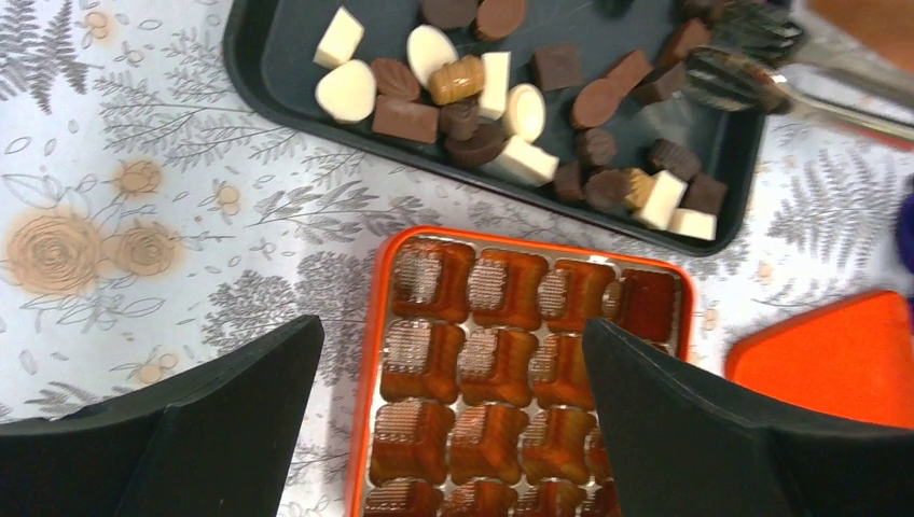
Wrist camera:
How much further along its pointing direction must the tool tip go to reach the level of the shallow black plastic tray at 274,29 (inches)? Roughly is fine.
approximately 7 in
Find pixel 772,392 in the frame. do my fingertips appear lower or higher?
higher
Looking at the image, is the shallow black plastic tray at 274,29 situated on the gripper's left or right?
left
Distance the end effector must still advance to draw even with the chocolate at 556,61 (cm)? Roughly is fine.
approximately 20 cm
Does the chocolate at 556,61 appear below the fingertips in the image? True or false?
false
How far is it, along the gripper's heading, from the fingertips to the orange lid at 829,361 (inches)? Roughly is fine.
approximately 4 in
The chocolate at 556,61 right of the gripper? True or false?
true
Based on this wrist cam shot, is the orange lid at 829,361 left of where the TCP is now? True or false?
false
